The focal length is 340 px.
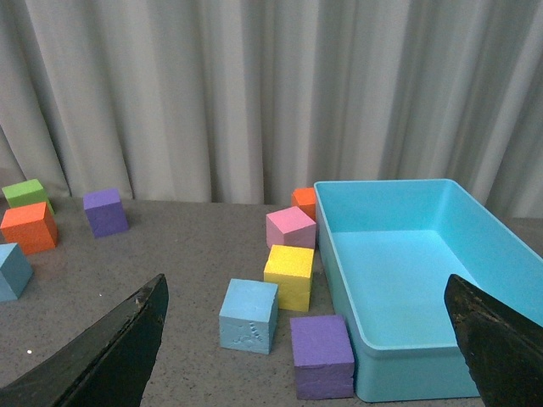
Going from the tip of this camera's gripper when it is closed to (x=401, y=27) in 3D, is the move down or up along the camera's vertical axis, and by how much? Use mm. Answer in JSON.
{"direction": "up", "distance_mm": 304}

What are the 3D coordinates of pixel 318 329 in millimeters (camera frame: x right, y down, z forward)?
(49, 129, 357)

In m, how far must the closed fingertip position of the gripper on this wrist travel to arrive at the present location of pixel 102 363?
0.054

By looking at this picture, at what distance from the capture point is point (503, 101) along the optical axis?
57.5 cm

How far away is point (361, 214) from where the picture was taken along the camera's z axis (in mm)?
591

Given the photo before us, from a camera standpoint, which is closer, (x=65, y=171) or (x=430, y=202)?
(x=430, y=202)

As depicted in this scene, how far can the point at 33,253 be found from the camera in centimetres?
56.0

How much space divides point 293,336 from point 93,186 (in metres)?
0.557

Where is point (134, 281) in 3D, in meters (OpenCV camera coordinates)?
(-0.205, 0.111, 0.502)

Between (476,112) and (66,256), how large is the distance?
76.0 centimetres

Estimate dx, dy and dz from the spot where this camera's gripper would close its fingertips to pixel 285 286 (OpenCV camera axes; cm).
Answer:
(0.9, 7.8, 33.4)

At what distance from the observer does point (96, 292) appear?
485 millimetres

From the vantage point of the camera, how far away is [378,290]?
1.582ft

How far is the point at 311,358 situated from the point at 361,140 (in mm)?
448

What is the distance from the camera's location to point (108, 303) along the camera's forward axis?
0.466m

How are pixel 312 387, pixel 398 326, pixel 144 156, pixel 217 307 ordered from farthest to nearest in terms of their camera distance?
1. pixel 144 156
2. pixel 217 307
3. pixel 398 326
4. pixel 312 387

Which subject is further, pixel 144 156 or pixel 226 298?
pixel 144 156

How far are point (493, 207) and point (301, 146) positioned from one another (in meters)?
0.422

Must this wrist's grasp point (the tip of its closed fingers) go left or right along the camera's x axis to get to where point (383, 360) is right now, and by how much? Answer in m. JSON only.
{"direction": "right", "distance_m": 0.092}

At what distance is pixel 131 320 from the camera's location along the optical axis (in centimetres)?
7.8

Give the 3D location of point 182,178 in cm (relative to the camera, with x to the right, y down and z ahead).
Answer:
(-17.9, -5.9, 67.9)

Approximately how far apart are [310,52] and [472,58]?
26.0 centimetres

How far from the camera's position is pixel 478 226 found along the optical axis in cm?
49.1

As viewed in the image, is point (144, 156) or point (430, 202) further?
point (144, 156)

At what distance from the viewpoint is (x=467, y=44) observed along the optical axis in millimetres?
529

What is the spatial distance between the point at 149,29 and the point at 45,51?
0.603 ft

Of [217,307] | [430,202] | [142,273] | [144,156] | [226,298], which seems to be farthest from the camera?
[144,156]
